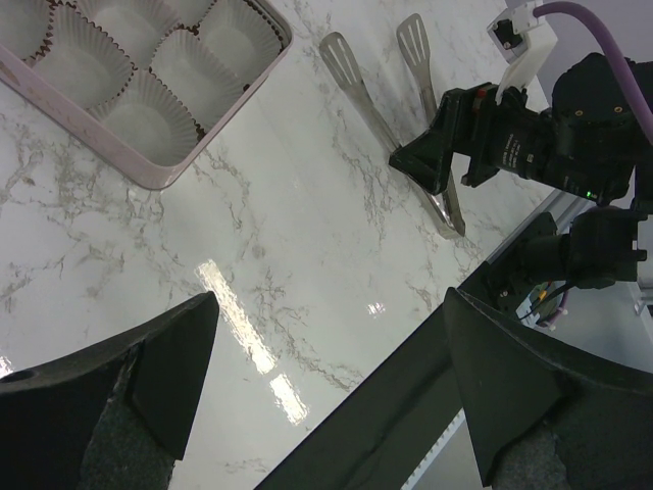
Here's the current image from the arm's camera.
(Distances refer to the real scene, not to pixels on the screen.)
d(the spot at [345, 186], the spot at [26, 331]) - 0.30 m
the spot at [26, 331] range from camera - 0.27 m
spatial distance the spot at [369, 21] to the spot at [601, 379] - 0.50 m
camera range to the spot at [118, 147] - 0.27 m
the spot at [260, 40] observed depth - 0.37 m
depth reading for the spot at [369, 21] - 0.48 m
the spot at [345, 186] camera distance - 0.42 m
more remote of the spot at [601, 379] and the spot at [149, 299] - The spot at [149, 299]
